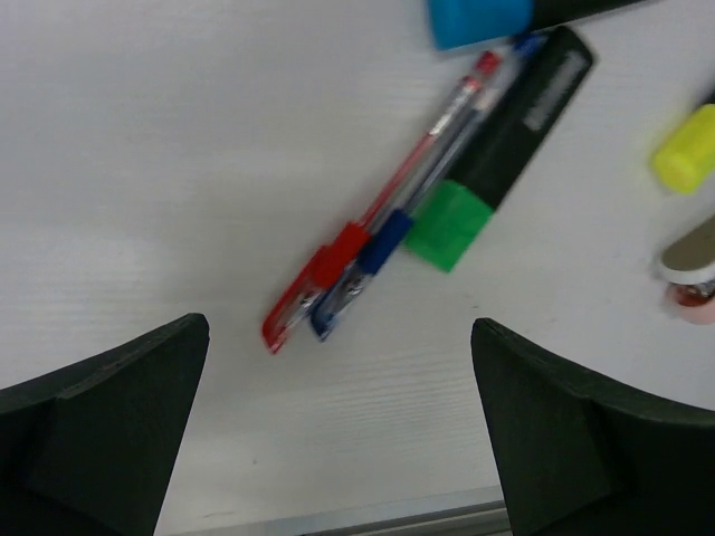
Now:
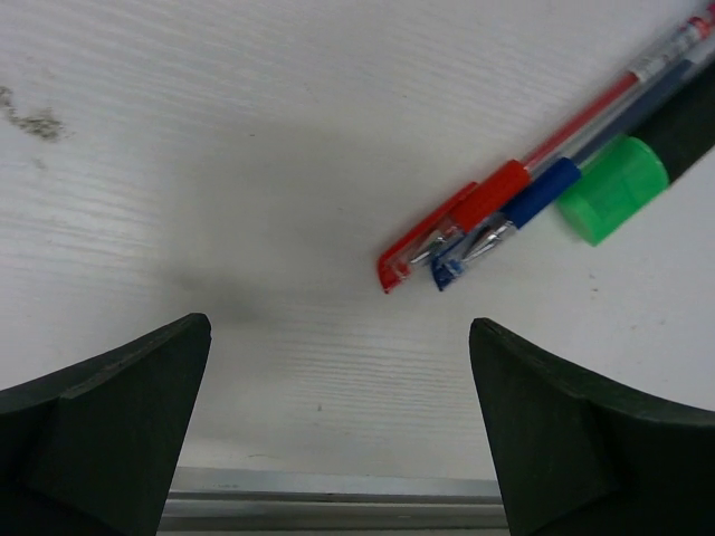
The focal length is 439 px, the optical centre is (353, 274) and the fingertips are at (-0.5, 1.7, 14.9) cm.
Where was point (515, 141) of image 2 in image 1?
[347, 207]
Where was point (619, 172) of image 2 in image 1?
[446, 211]
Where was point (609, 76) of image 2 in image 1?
[410, 138]
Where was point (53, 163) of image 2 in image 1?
out of view
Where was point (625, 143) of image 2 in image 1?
[442, 186]
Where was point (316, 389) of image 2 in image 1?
[248, 442]
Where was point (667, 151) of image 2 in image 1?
[479, 185]
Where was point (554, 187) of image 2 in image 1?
[394, 235]
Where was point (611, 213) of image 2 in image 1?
[450, 247]
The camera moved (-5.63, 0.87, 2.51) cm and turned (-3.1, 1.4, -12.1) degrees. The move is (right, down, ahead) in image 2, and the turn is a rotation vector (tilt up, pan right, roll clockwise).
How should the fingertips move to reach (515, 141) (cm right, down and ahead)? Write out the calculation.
In image 1: (347, 207)
Lens distortion: small
Corrected for the turn = (347, 207) rotated by (3.1, -1.4, 12.1) degrees = (353, 182)
Disparity in x = 353 - 515 = -162 px
Pixels from centre = 353 - 353 = 0 px
Depth = (focal length × move right - pixels from centre × move ahead) / disparity = (439 × (-5.63) - 0 × 2.51) / (-162) = (-2471.57 - 0) / (-162) = -2471.57 / (-162) = 15.3 cm
Right of the camera = (x - centre x) × depth / focal length = (515 - 353) × 15.3 / 439 = 5.6 cm
Down from the camera = (y - centre y) × depth / focal length = (141 - 274) × 15.3 / 439 = -4.6 cm
From the fingertips = (right, down, depth) - fingertips = (5.6, -4.6, 15.3) - (-0.5, 1.7, 14.9) = (6.1, -6.3, 0.4) cm
Is that point where the fingertips would close? no
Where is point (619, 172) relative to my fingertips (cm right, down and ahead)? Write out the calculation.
In image 1: (446, 211)
Lens distortion: small
Corrected for the turn = (446, 211) rotated by (3.1, -1.4, 12.1) degrees = (449, 207)
Disparity in x = 449 - 619 = -170 px
Pixels from centre = 449 - 353 = 96 px
Depth = (focal length × move right - pixels from centre × move ahead) / disparity = (439 × (-5.63) - 96 × 2.51) / (-170) = (-2471.57 - 240.96) / (-170) = -2712.53 / (-170) = 16.0 cm
Right of the camera ≈ 9.9 cm
Down from the camera ≈ -3.8 cm
From the fingertips = (right, down, depth) - fingertips = (9.9, -3.8, 16.0) - (-0.5, 1.7, 14.9) = (10.4, -5.5, 1.1) cm
Is that point where the fingertips would close? no
